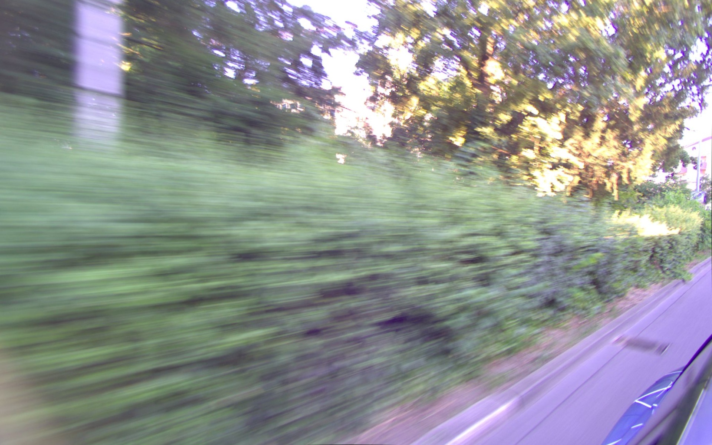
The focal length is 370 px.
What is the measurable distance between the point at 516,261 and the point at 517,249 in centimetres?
19

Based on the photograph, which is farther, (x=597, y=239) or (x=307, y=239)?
(x=597, y=239)

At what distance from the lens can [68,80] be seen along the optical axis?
276 centimetres

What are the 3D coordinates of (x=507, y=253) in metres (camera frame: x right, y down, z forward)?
(1.74, 0.38, 4.10)

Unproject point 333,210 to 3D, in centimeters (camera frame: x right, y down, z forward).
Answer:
(-12, -5, 253)

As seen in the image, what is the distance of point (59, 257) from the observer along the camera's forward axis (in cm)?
149

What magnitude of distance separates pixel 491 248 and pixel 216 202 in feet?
8.87

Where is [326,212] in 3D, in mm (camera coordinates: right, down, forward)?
(-174, -37, 2573)

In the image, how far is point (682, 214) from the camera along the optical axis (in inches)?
489

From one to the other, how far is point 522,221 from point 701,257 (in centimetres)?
1275

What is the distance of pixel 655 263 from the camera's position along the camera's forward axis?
8.48 m

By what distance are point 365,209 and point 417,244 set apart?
46 cm

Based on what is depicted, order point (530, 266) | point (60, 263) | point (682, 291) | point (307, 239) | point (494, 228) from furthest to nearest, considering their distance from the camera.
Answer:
point (682, 291), point (530, 266), point (494, 228), point (307, 239), point (60, 263)

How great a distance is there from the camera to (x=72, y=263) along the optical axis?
1.53 meters

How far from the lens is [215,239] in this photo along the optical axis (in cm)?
191

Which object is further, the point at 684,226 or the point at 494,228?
the point at 684,226

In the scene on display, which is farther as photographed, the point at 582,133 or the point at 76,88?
the point at 582,133

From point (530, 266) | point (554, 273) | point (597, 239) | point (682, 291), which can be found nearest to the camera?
point (530, 266)

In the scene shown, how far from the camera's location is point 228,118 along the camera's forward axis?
4214 mm

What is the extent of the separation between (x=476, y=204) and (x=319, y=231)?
2179 millimetres

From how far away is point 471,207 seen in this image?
11.5ft

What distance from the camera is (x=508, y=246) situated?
3.93 metres

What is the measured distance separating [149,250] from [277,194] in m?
0.78
